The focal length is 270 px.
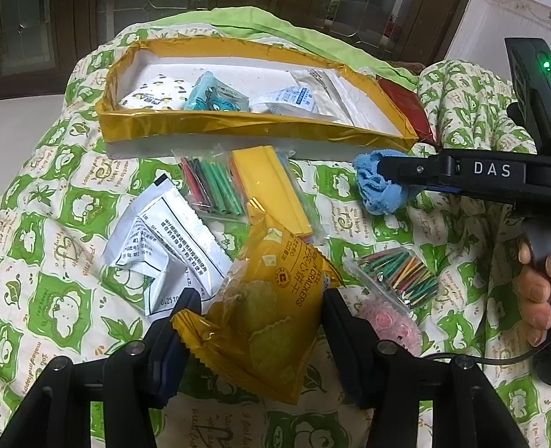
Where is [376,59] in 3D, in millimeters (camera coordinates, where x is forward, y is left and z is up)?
(447, -205, 324)

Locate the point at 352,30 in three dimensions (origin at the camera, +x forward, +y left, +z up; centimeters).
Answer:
(86.5, -32.0, 76.9)

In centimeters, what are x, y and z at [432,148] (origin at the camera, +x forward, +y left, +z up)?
(31.4, -21.2, 9.9)

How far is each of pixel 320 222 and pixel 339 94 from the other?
157 mm

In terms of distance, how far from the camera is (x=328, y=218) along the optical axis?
205 millimetres

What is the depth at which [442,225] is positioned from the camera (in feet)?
0.77

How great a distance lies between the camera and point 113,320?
0.384 ft

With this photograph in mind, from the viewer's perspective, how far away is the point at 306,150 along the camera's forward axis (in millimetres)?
226

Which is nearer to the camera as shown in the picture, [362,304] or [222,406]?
[222,406]

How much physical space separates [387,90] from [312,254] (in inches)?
14.74

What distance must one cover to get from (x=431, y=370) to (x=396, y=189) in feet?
0.47

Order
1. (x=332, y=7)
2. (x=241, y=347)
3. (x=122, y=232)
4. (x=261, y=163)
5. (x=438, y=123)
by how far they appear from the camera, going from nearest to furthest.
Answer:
(x=241, y=347)
(x=122, y=232)
(x=261, y=163)
(x=438, y=123)
(x=332, y=7)

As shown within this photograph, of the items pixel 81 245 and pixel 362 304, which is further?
pixel 362 304

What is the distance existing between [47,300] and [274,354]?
0.13 metres

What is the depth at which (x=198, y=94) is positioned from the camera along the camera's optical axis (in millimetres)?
195

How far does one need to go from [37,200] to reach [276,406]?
20.2 cm

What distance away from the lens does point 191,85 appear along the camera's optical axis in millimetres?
229

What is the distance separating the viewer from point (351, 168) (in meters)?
0.25

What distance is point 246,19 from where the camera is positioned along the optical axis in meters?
0.38

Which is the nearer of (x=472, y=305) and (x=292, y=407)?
(x=292, y=407)

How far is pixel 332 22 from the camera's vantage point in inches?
33.28

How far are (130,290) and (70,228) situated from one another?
0.06m

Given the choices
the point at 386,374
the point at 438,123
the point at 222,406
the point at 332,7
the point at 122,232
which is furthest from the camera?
the point at 332,7
